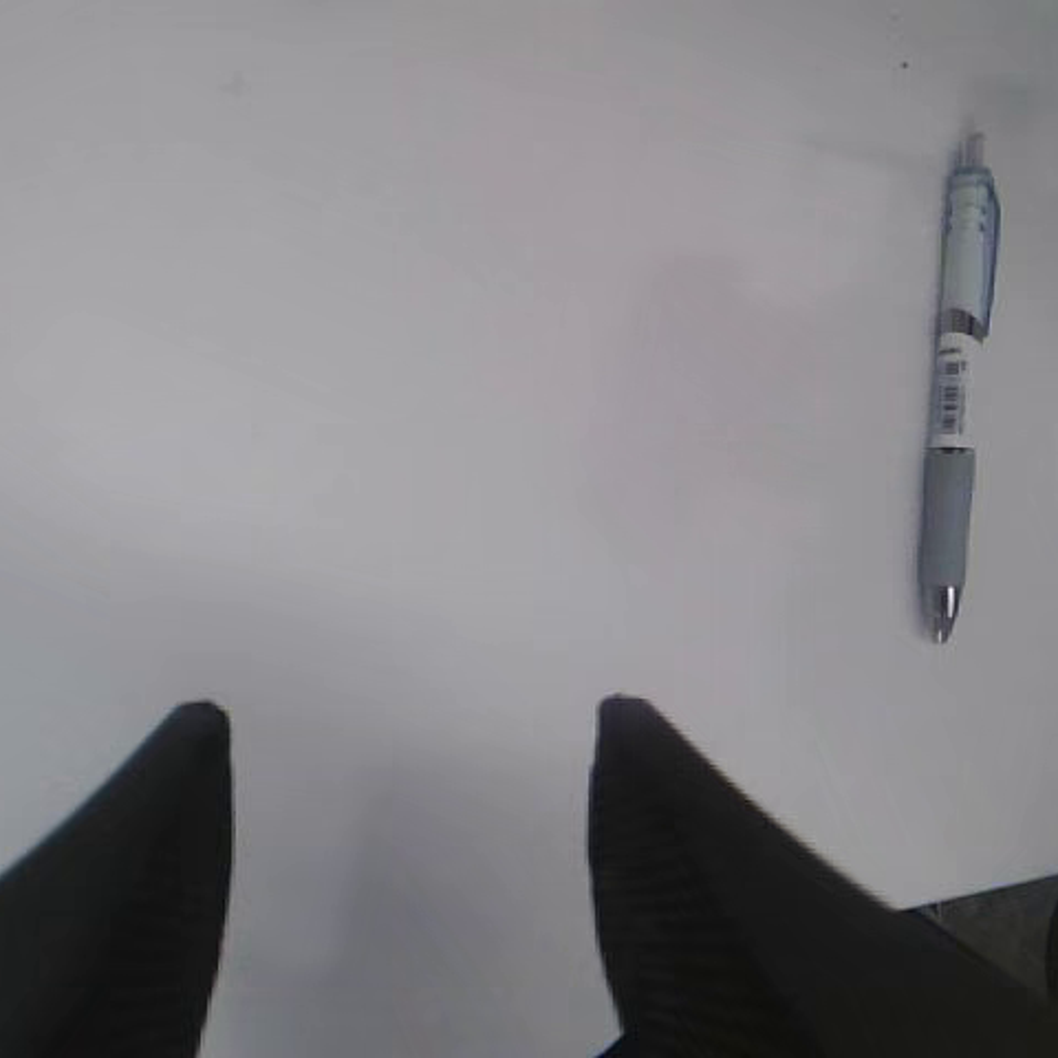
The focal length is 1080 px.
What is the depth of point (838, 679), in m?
0.31
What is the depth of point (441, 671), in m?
0.30
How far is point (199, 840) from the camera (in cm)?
10.2
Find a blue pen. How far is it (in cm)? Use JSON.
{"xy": [953, 400], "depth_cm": 31.0}
